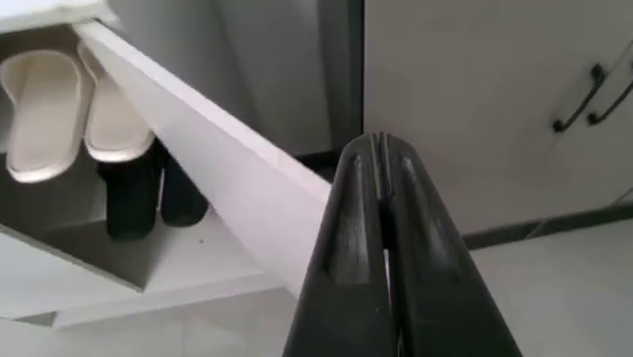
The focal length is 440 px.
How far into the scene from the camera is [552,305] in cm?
101.7

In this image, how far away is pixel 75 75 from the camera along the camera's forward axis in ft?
1.83

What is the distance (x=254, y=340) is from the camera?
105.3cm

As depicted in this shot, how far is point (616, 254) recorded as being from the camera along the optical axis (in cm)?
104.7

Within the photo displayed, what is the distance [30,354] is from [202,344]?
1.392 ft

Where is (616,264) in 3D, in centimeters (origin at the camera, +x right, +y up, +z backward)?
(75.4, -21.5, -103.8)

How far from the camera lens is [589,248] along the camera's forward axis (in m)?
1.06

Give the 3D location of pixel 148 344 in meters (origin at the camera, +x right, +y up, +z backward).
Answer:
(-0.397, -0.393, -1.064)

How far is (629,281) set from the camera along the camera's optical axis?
3.347ft

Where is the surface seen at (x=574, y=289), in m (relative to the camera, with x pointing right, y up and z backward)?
(0.635, -0.273, -1.025)

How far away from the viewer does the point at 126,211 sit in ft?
2.57

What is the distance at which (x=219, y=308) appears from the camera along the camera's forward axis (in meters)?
1.08

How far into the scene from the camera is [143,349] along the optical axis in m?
1.06
